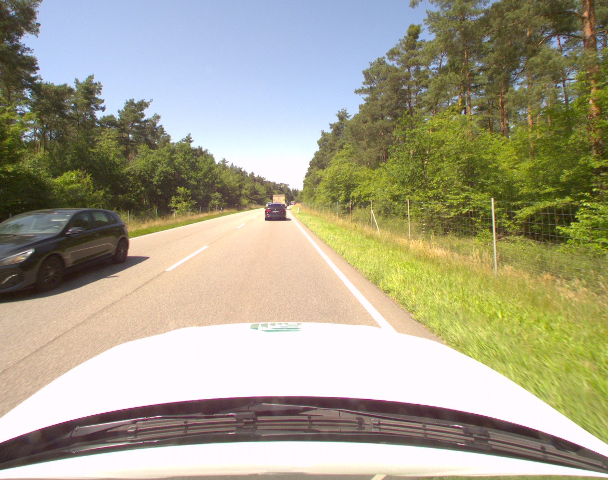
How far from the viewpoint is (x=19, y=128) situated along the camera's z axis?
793 inches

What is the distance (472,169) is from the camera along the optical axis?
20.8 metres

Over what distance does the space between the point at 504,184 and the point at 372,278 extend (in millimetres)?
13461

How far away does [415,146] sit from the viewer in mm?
19204

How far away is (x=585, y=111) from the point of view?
39.0ft

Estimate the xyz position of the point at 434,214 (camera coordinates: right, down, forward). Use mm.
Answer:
(7772, -1592, 20450)

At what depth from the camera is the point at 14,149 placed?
1457cm

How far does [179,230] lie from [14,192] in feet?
32.2

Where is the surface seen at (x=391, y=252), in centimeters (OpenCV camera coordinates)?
(250, 31, 990)

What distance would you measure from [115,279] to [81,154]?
31818 mm

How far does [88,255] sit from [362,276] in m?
5.87

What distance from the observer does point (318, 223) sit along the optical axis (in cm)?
2165

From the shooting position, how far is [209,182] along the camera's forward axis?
58.5 m

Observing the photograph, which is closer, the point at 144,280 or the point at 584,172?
the point at 144,280

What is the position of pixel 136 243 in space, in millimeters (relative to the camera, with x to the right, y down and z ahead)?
(-4795, 124, 8777)

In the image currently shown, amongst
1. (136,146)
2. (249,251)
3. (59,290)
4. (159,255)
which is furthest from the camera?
(136,146)

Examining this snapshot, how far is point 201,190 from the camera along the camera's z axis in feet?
196

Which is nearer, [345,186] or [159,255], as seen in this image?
[159,255]

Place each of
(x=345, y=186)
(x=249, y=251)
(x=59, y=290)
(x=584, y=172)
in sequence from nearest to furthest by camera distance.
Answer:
(x=59, y=290)
(x=249, y=251)
(x=584, y=172)
(x=345, y=186)

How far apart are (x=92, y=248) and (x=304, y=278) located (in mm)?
4733

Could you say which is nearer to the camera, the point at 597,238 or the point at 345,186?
the point at 597,238

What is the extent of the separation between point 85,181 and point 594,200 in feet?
95.2

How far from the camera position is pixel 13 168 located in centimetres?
1806
